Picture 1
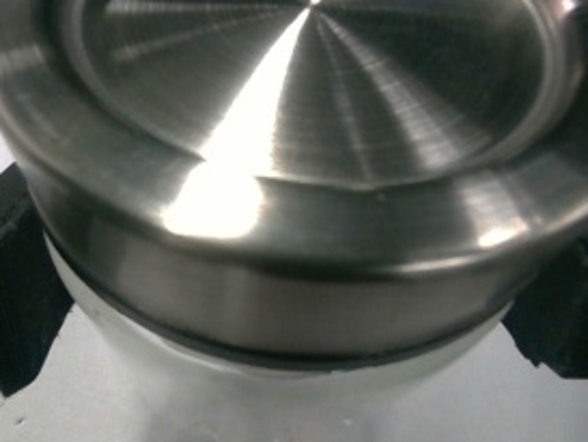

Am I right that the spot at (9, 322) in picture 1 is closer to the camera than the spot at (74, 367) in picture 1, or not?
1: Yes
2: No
1
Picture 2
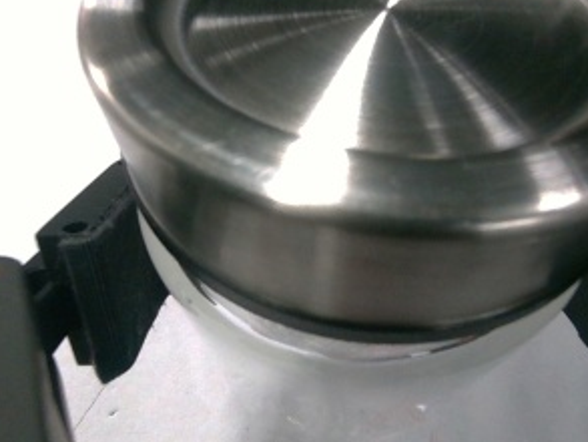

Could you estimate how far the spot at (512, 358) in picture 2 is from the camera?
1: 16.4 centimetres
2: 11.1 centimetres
1
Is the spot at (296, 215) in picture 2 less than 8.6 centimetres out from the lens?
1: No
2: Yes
2
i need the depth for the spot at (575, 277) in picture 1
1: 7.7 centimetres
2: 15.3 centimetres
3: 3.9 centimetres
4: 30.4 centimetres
1
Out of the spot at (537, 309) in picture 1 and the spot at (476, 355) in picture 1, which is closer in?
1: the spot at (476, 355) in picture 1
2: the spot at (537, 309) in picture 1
2
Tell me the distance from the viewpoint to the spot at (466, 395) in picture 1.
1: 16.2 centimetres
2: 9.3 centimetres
1
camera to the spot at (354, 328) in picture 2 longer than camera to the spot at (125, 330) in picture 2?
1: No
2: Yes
1
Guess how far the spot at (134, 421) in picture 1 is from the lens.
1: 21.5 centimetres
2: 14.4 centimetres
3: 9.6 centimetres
2
